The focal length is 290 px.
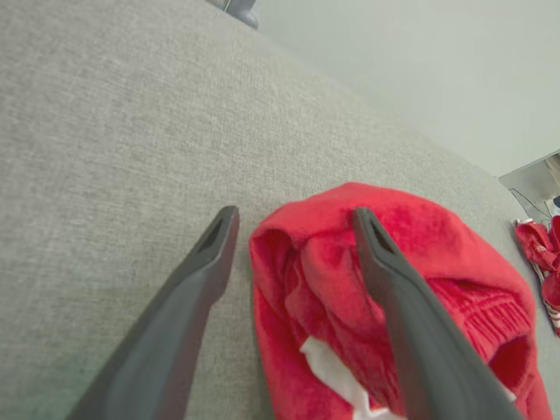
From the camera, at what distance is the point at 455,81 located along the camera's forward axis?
601mm

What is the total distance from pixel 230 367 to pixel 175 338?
59 millimetres

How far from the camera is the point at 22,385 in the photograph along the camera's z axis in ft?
0.267

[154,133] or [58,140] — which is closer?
[58,140]

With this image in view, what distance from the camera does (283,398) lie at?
0.110 meters

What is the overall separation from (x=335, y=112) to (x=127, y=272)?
0.680ft

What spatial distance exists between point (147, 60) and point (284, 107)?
0.303 feet

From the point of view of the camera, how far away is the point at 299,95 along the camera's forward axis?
224 mm

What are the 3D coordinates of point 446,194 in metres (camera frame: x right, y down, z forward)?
(0.182, -0.017, 0.303)

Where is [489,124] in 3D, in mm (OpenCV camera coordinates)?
(547, -224, 707)

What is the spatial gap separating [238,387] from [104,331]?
0.178 feet

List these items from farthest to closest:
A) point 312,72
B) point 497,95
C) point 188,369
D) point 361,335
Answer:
point 497,95
point 312,72
point 361,335
point 188,369

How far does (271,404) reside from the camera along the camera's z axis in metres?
0.116

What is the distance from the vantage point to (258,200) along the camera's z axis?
0.503ft

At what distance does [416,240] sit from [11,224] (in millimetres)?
141

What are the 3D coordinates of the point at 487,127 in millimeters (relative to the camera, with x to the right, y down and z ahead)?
(547, -218, 714)

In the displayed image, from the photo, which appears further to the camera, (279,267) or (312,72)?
(312,72)

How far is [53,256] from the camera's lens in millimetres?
97

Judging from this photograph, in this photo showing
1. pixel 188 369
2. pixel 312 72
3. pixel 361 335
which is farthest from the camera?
pixel 312 72

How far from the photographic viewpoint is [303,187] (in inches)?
6.95

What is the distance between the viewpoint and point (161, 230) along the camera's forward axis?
12.0 cm

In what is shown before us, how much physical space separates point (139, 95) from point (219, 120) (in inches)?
1.66

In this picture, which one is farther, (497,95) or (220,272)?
(497,95)
